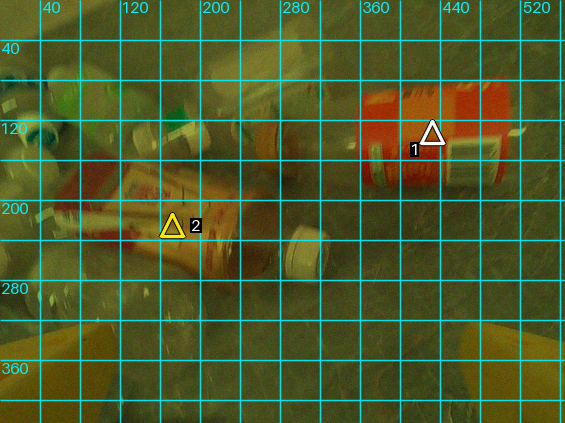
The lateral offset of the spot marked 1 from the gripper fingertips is 8 cm to the right.
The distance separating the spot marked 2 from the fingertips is 13 cm.
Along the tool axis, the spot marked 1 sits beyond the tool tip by 11 cm.
